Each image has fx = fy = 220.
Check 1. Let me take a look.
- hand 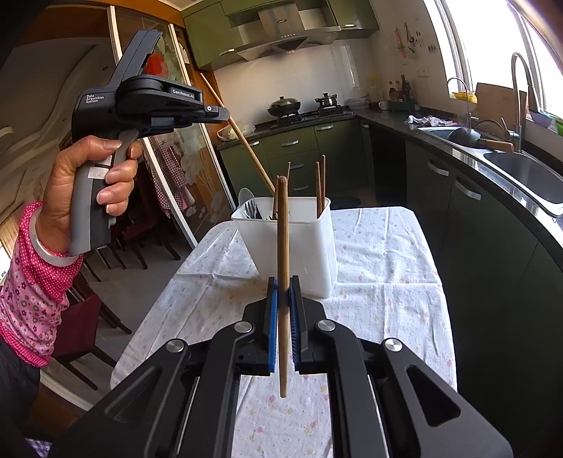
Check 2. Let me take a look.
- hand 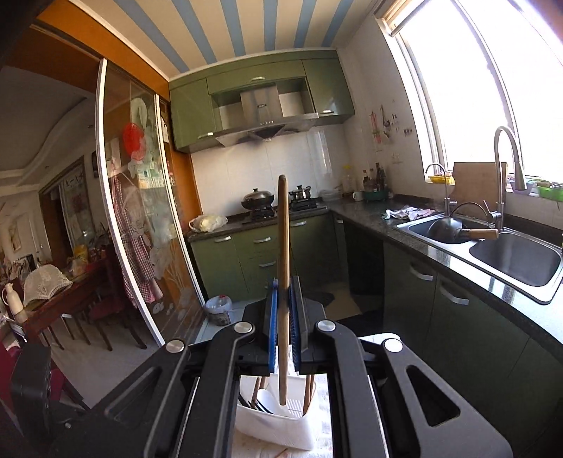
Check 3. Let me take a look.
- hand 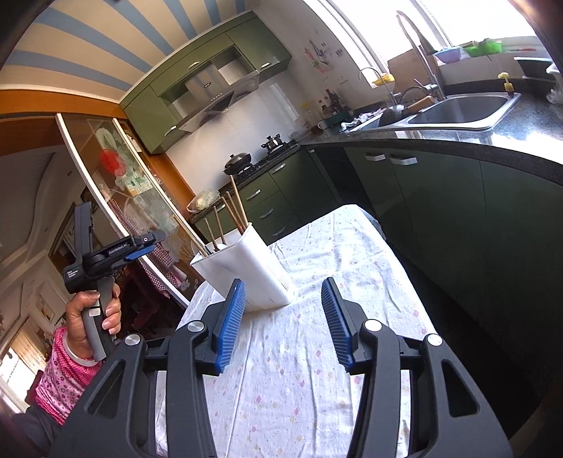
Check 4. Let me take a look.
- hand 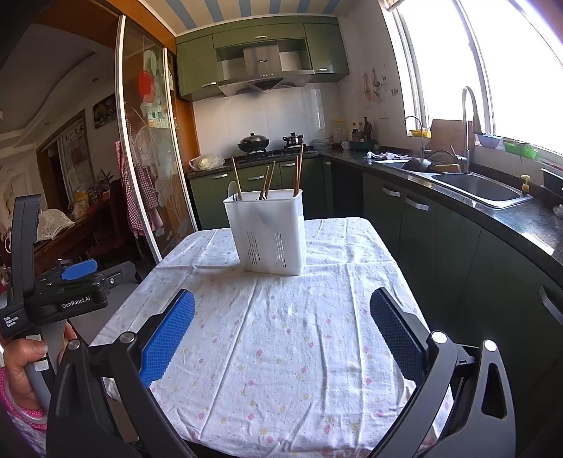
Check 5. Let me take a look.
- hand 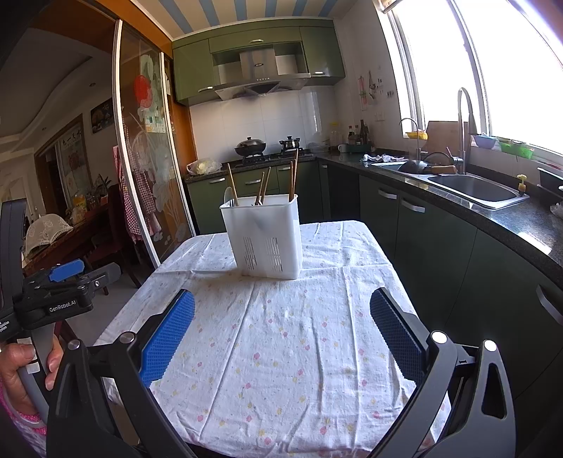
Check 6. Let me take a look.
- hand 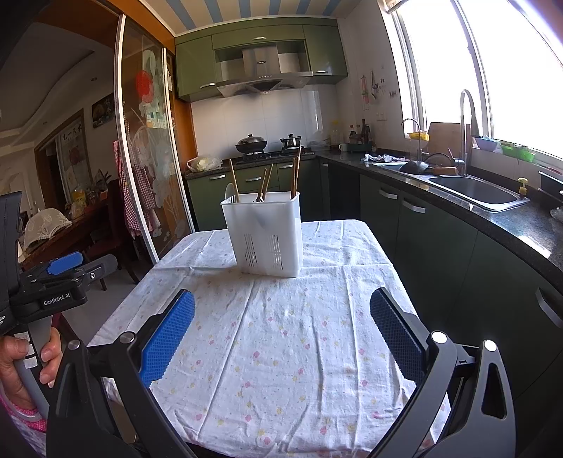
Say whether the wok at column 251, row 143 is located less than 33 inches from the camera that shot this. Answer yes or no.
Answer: no
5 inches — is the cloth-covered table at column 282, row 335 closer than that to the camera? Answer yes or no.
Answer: no
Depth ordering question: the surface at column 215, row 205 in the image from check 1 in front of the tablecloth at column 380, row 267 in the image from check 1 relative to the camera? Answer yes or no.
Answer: no
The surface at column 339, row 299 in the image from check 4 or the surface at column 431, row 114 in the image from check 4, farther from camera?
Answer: The farther one is the surface at column 431, row 114 in the image from check 4.
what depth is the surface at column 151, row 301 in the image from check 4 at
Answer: Somewhere near 15.4 inches.
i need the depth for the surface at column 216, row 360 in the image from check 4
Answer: About 10.2 inches.
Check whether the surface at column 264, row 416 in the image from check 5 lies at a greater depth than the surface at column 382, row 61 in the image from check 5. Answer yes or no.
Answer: no
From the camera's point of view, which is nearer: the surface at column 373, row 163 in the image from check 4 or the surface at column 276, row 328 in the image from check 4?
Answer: It looks like the surface at column 276, row 328 in the image from check 4 is nearer.
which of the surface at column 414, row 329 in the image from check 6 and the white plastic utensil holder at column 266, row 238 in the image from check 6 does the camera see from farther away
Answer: The more distant is the white plastic utensil holder at column 266, row 238 in the image from check 6.
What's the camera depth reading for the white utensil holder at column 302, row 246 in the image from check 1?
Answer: I'd estimate 11.4 inches.
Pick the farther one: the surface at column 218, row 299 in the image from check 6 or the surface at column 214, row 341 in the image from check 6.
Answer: the surface at column 218, row 299 in the image from check 6
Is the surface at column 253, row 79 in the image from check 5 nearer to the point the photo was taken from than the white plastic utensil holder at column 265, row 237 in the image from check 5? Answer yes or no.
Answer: no
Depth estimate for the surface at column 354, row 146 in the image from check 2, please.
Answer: Its depth is about 80.6 inches.
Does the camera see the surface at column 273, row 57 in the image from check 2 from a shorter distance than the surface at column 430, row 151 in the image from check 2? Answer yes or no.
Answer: no
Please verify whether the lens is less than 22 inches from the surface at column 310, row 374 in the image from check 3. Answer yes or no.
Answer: yes
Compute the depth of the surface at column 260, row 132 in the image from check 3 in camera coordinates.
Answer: The camera is 89.4 inches from the surface at column 260, row 132 in the image from check 3.
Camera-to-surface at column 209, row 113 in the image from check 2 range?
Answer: Maybe 68.6 inches.
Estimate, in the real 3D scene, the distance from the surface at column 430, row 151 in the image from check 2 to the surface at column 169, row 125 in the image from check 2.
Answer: Somewhere around 89.2 inches.
